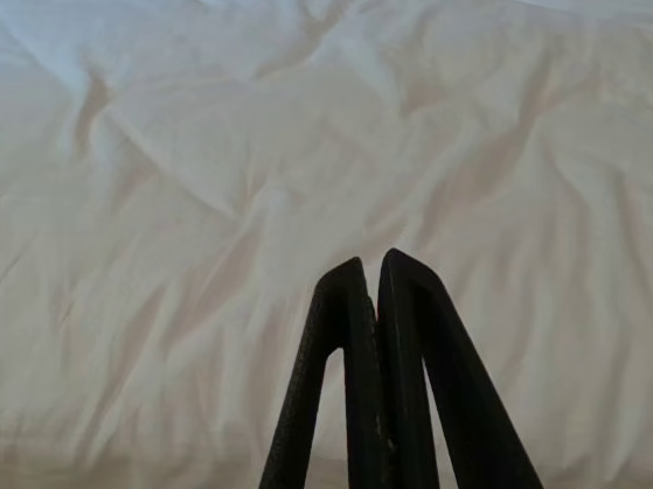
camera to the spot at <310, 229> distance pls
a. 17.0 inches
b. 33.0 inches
a
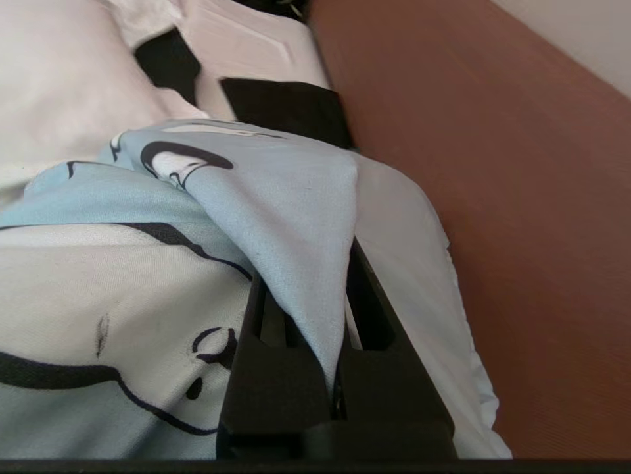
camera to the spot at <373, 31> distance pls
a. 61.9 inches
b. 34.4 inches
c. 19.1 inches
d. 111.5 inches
b
